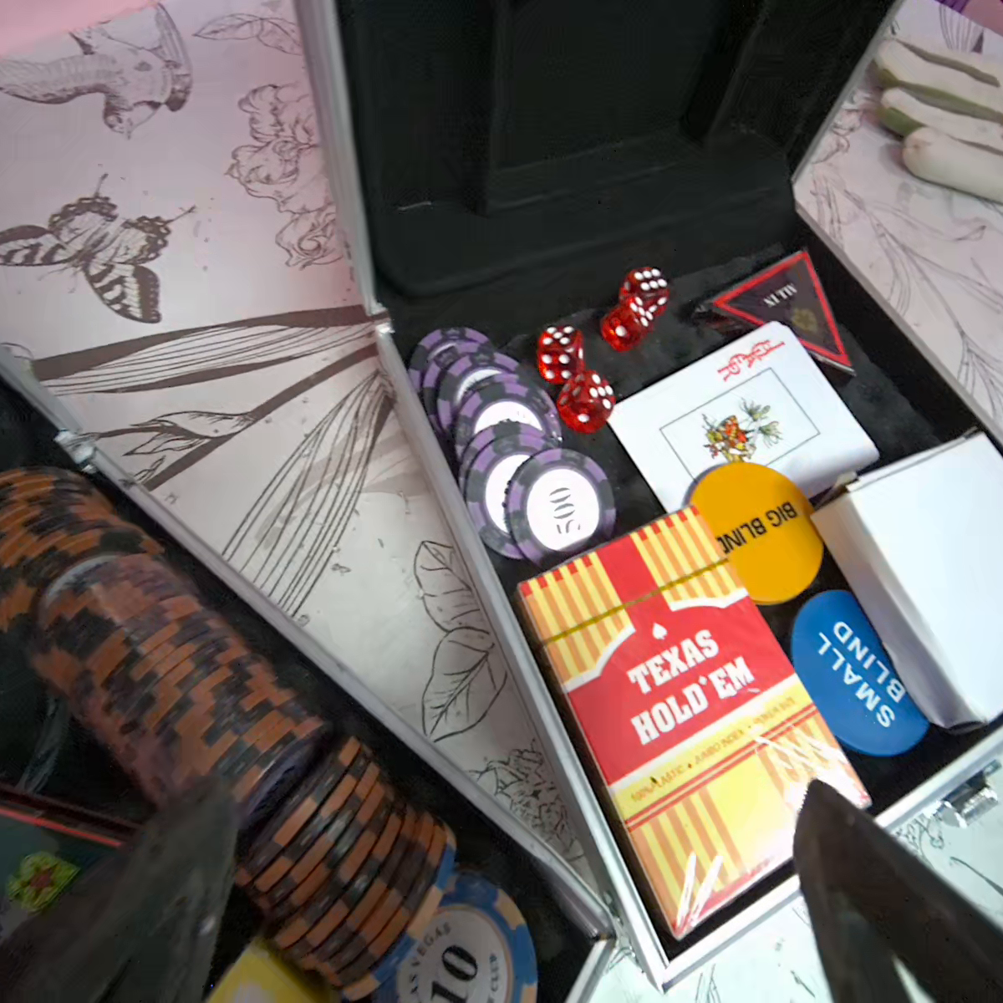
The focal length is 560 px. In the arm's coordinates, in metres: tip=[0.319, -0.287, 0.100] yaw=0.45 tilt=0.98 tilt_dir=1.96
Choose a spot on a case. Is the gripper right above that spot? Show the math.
Case: at (556, 144)
Spot straight below the gripper: (496, 815)
Gap right in the image ≈ 0.017 m
Gap up in the image ≈ 0.205 m
Image right, in the arm's axes = (cos(yaw), sin(yaw)) = (cos(0.45), sin(0.45)) = (0.900, 0.435)
Image up, in the arm's axes = (-sin(yaw), cos(yaw)) = (-0.435, 0.900)
Move = gap right * image right + gap up * image up = 0.017 * (0.900, 0.435) + 0.205 * (-0.435, 0.900) = (-0.074, 0.192) m
Goal = tip + move = (0.319, -0.287) + (-0.074, 0.192) = (0.245, -0.095) m
Length of the move = sqrt((-0.074)^2 + 0.192^2) = 0.206 m
Lined up (within 0.02 m)? 0.206 >= 0.02, so no
